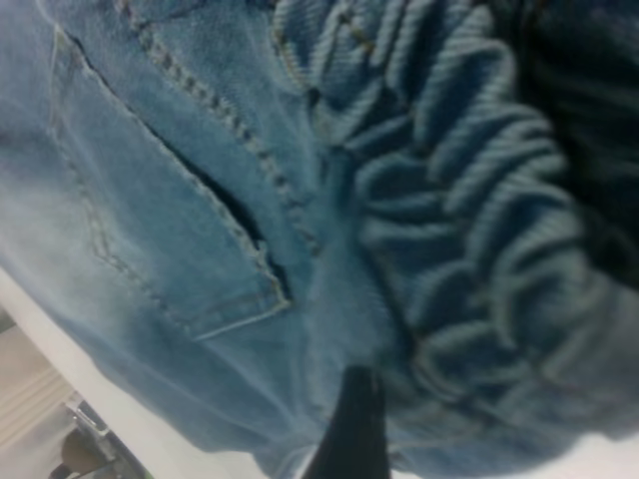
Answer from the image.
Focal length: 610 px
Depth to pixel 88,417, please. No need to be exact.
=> 1.8 m
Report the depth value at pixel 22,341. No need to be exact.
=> 1.0 m
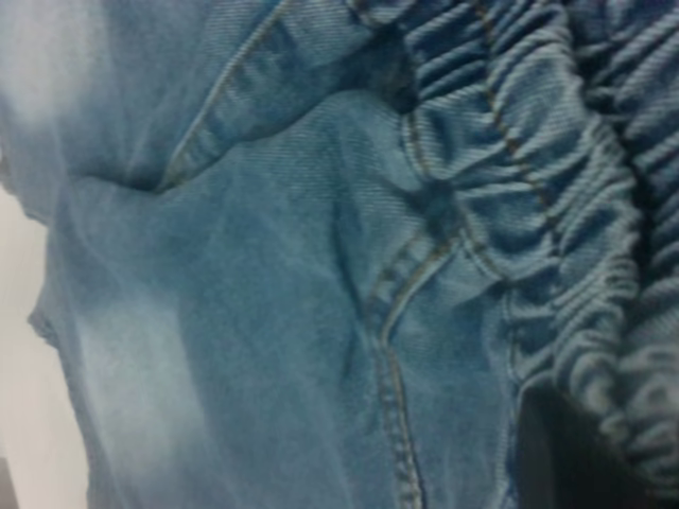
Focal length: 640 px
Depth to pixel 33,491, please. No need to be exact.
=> 0.8 m
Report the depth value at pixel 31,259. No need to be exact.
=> 0.6 m
